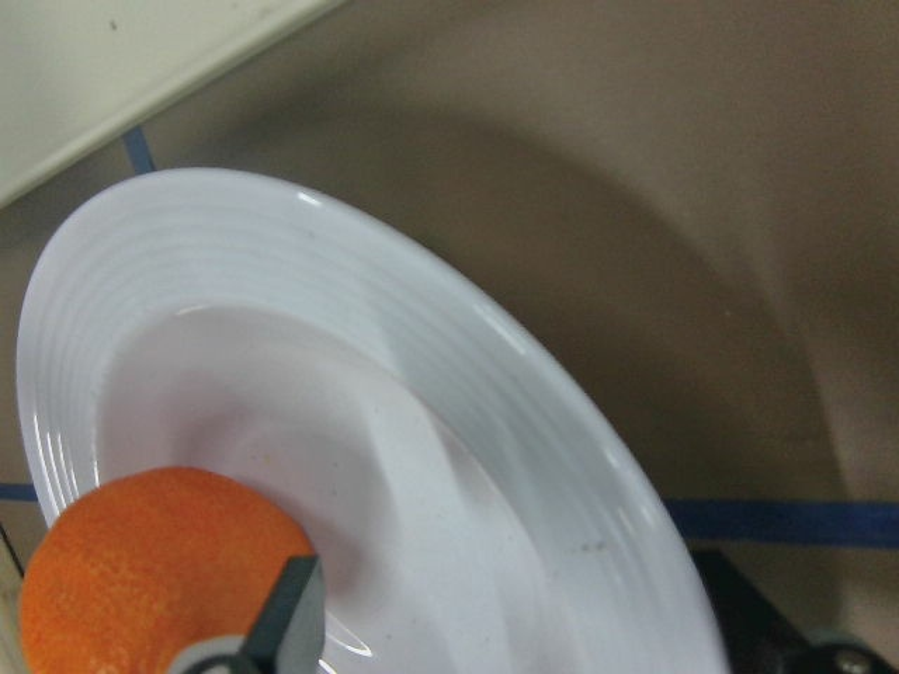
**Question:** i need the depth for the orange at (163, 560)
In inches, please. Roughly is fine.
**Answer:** ~6 inches

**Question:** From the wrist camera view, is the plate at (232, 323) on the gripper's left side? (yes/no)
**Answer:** Yes

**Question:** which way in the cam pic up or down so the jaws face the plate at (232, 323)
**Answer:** Up

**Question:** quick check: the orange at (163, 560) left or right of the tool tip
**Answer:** Left

